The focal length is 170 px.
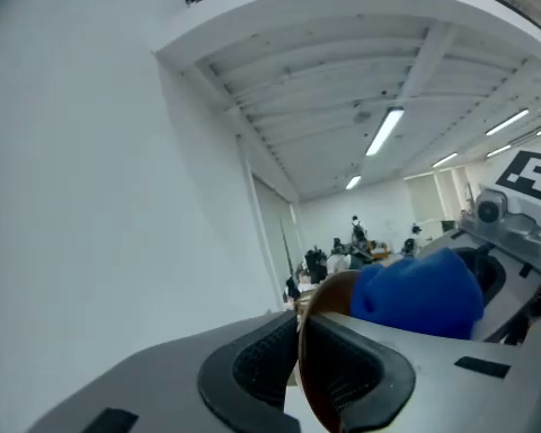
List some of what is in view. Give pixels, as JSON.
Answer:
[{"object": "cloth", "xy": [418, 294]}]

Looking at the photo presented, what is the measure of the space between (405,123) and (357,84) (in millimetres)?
1511

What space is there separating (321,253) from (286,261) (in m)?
0.988

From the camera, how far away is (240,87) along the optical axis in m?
1.348

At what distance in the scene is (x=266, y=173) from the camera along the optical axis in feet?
9.341

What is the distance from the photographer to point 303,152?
2.838 m

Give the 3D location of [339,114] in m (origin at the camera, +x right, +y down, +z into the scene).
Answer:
(0.843, -1.329, 1.903)

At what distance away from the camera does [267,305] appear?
4.368ft

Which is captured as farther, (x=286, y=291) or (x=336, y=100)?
(x=286, y=291)

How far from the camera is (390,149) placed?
10.227 ft

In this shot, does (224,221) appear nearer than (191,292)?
No

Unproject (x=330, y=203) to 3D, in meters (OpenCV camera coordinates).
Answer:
(1.786, -0.405, 4.860)

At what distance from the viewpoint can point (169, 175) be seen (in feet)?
2.409

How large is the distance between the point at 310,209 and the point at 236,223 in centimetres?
401.5

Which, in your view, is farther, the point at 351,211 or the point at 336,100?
the point at 351,211

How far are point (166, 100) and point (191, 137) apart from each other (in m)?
0.248

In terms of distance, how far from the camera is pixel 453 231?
10.9 cm

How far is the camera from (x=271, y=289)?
151.1 cm
